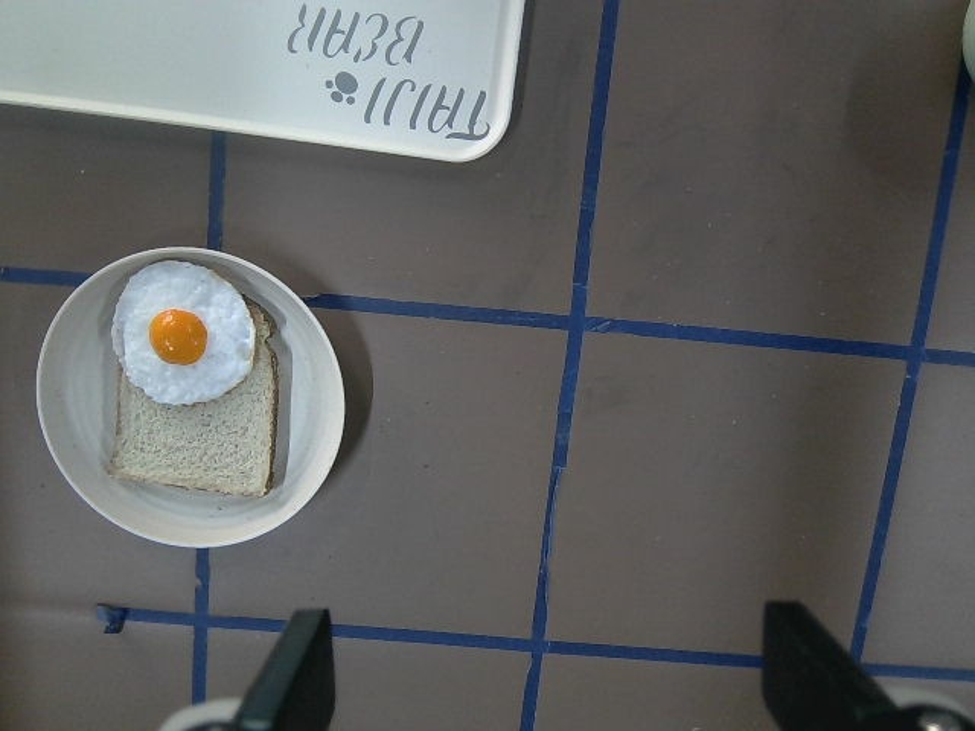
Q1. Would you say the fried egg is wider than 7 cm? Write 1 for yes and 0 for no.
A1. 1

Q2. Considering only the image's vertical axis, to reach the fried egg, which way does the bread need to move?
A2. Up

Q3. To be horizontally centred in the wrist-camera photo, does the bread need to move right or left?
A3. Right

